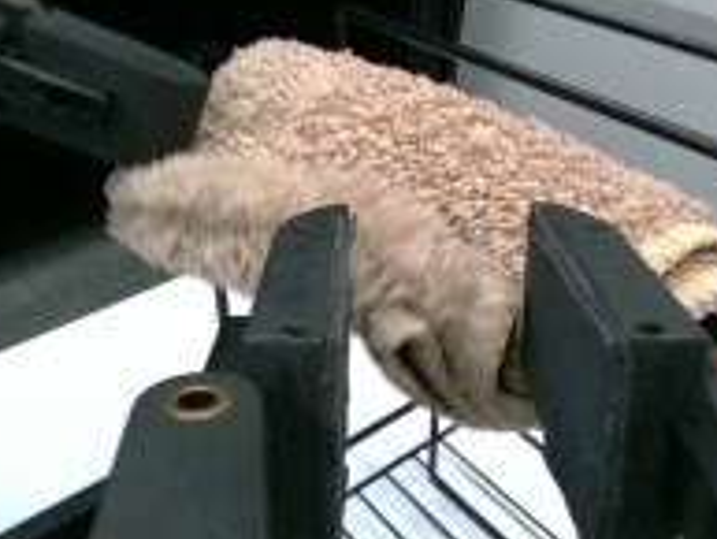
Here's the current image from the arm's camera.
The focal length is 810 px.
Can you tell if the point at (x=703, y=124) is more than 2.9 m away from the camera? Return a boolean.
False

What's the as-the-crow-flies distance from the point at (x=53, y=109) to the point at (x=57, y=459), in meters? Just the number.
0.33

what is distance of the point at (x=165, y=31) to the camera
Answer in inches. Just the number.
57

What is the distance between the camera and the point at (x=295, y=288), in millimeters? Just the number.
84

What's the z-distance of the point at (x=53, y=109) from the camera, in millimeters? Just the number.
164

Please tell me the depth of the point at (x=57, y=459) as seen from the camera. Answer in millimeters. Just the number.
444

